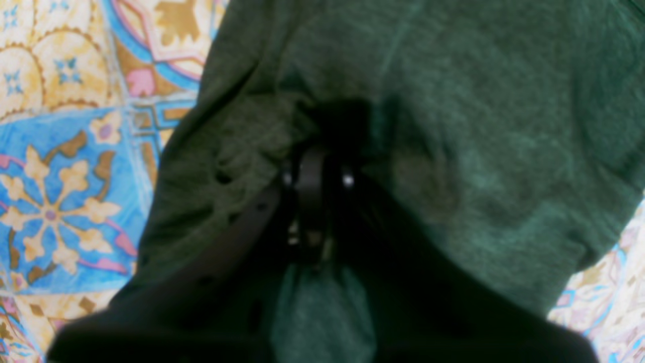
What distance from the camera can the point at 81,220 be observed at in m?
0.124

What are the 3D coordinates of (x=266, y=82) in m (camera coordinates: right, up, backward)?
(-0.022, 0.039, -0.108)

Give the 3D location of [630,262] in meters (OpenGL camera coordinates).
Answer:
(0.188, -0.049, -0.165)

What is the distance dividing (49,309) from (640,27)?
305mm

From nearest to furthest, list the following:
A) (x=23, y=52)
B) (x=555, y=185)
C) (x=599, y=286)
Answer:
(x=23, y=52)
(x=555, y=185)
(x=599, y=286)

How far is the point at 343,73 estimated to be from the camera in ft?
0.338

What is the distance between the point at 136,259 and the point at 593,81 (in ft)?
0.744

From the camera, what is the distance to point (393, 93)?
4.18 inches

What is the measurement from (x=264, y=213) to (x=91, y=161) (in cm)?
8.9

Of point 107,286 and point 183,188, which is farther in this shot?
point 107,286

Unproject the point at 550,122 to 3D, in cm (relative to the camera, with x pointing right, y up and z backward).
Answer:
(10.2, 2.6, -12.3)

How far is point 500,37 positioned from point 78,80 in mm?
169

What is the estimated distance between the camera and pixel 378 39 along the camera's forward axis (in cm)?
10.7

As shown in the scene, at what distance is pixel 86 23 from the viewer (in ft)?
0.328

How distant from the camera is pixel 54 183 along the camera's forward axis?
0.117 m

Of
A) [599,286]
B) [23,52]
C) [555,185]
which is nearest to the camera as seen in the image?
[23,52]

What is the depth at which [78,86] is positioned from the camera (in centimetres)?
10.6

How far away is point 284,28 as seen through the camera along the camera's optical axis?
0.104 metres

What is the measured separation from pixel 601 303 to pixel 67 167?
306mm

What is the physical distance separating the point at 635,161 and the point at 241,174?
18.7 cm

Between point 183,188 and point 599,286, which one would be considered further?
point 599,286

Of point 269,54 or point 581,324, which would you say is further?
point 581,324

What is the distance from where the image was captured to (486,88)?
11.8 centimetres
